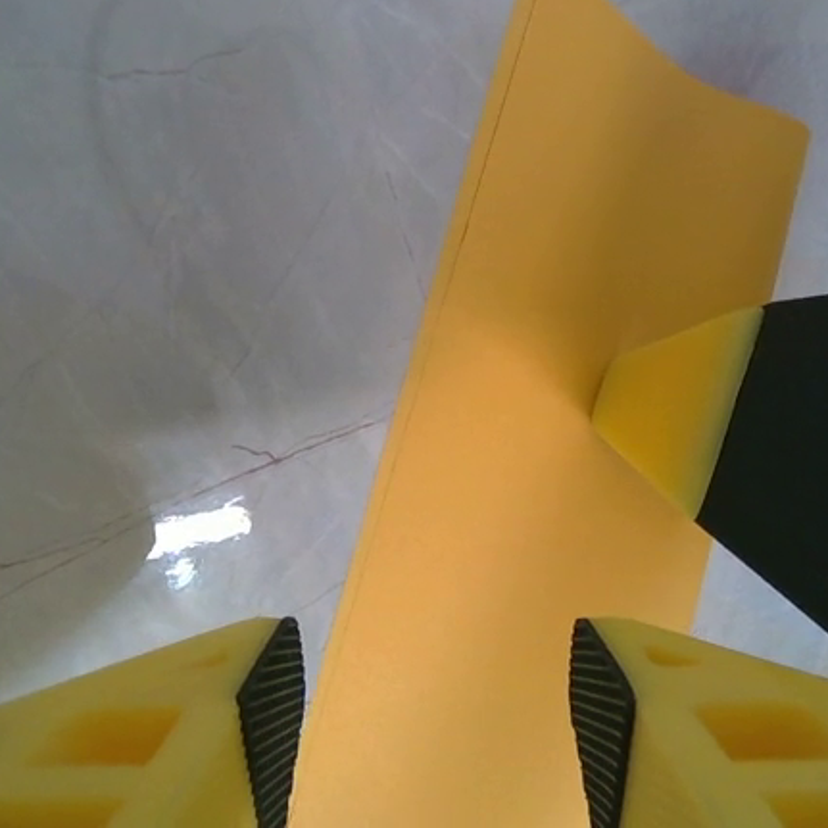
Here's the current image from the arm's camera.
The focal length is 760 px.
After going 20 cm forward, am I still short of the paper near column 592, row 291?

no

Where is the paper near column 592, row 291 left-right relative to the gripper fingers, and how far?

right by 3.2 cm

